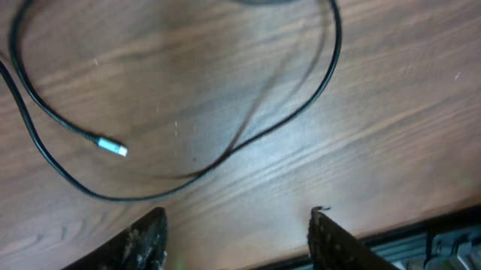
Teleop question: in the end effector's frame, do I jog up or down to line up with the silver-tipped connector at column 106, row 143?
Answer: Move the gripper down.
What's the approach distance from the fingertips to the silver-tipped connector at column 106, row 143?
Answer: 0.149 m more.
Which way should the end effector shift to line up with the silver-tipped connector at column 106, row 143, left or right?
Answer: Hmm, left.
